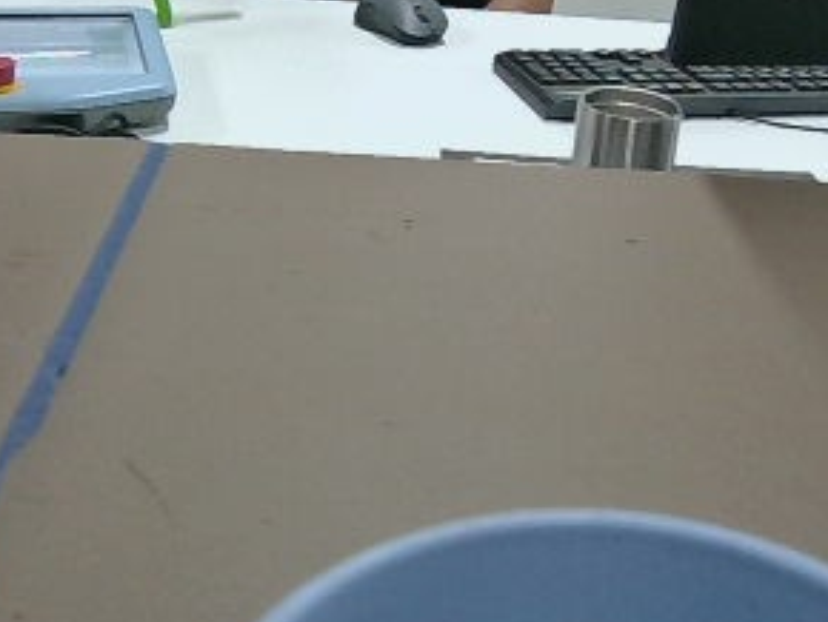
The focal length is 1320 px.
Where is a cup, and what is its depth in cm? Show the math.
Location: (626, 126)
Opposite edges: (577, 124), (677, 132)
Apparent size = √((677 - 577)² + (132 - 124)²) = 100 px
Physical size ≈ 5.3 cm
Depth = focal length · physical size / apparent size = 1320 · 5.3 / 100 = 70.0 cm
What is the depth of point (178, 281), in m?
0.521
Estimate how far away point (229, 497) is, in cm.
39.4
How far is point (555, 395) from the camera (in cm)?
46.5
